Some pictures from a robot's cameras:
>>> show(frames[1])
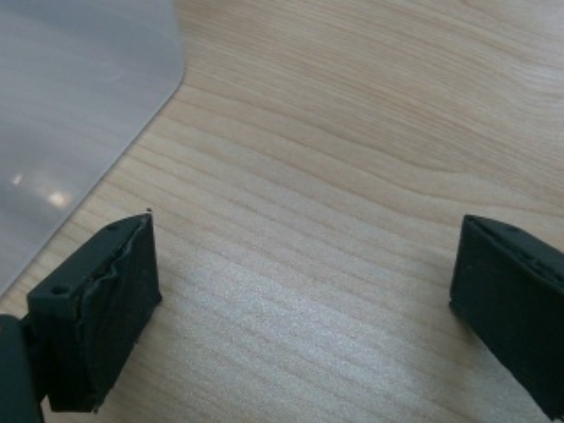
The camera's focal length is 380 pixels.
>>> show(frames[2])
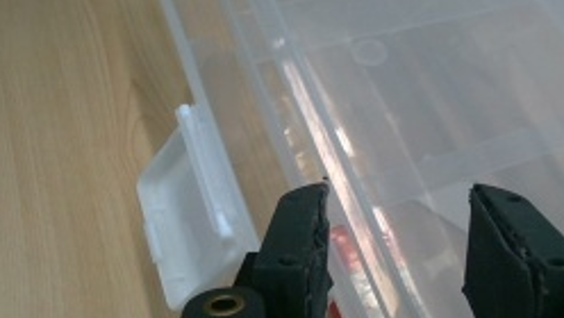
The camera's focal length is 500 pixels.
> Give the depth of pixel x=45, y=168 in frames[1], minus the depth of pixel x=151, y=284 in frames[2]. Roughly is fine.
-6 inches
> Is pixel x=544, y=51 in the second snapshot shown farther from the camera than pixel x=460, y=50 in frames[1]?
Yes
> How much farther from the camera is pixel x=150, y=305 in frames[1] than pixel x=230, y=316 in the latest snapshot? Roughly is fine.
1 inch
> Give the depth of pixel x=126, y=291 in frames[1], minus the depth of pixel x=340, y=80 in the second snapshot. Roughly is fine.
-10 inches
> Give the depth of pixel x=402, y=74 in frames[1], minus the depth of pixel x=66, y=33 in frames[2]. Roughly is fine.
-9 inches
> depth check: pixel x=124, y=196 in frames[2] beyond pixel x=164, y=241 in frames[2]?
Yes
